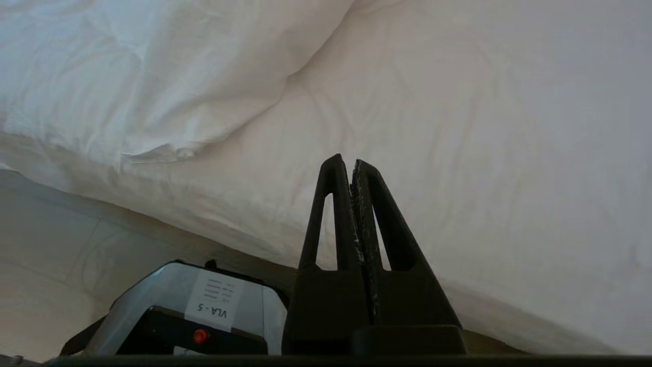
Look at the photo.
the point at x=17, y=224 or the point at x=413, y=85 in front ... The point at x=413, y=85
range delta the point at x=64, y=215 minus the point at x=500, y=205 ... 0.69 m
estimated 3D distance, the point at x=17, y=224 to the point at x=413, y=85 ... 1.27 m
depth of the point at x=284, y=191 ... 0.37 m
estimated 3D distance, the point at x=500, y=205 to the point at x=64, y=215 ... 1.21 m
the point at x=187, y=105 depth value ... 0.35 m
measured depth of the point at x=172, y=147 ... 0.35 m
